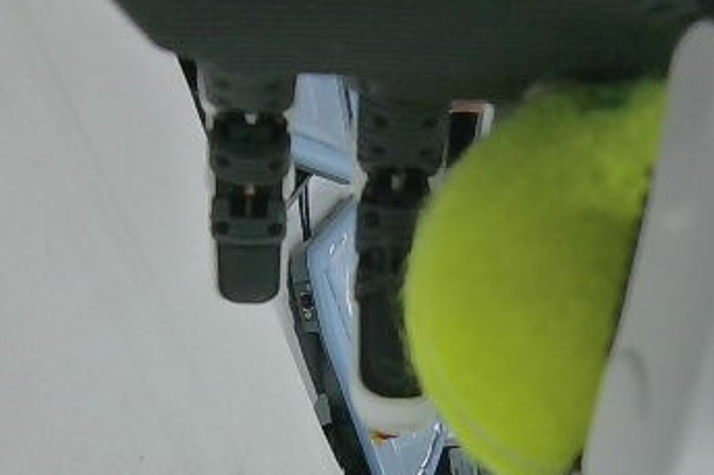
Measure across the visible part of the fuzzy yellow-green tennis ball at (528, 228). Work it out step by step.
Physical size: about 4.5 cm
Opposite edges: (473, 454), (562, 89)
Apparent size = sqrt((562 - 473)^2 + (454 - 89)^2) = 376 px
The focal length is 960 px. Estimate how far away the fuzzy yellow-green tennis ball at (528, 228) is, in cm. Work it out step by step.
Depth = focal length * physical size / apparent size = 960 * 4.5 / 376 = 11.5 cm
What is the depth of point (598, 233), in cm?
10.4
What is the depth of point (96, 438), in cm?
45.1
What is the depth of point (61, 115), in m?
0.461
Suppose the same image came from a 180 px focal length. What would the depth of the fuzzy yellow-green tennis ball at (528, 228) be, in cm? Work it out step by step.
Depth = focal length * physical size / apparent size = 180 * 4.5 / 376 = 2.2 cm
